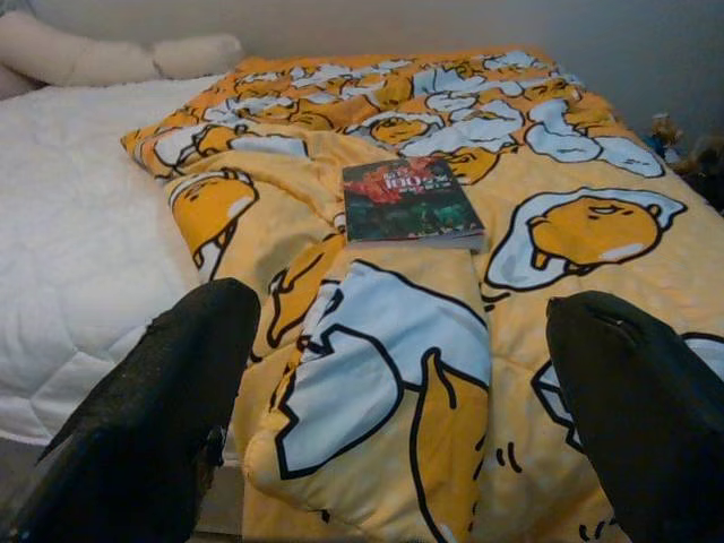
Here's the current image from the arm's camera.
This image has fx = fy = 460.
Input: I want to know how far the surface at <507, 263> is from the camera.
Output: 0.461 m
Input: Range to the surface at <379, 234>?
Output: 0.479 m
Input: I'm trying to figure out if the surface at <332, 165> or the surface at <606, 128> is closer to the camera. Which?
Output: The surface at <332, 165>
